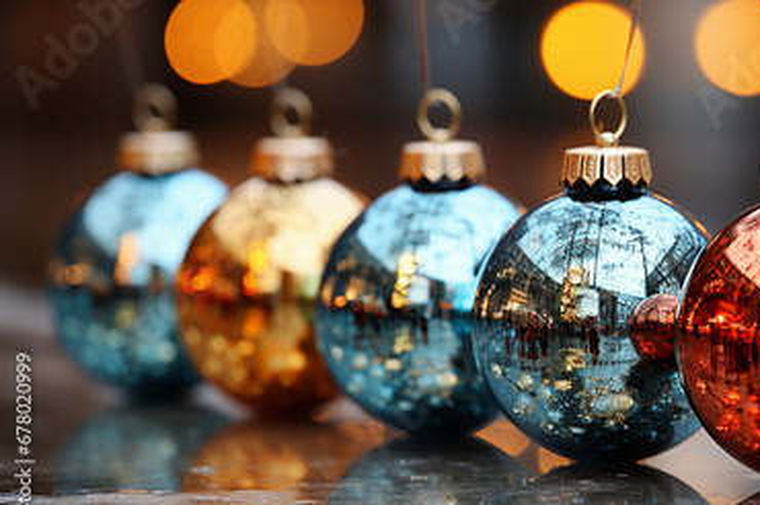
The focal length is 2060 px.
### The blue christmas bauble at <588, 313> or the gold christmas bauble at <266, 280>, farther from camera?
[a] the gold christmas bauble
[b] the blue christmas bauble
a

### Estimate the camera's range to the light blue christmas bauble at <411, 304>.
[a] 0.574m
[b] 0.861m
[c] 0.383m
[d] 1.292m
a

### How much does the gold christmas bauble at <266, 280> measure along its longest side?
[a] 0.134m
[b] 0.062m
[c] 0.042m
[d] 0.091m
d

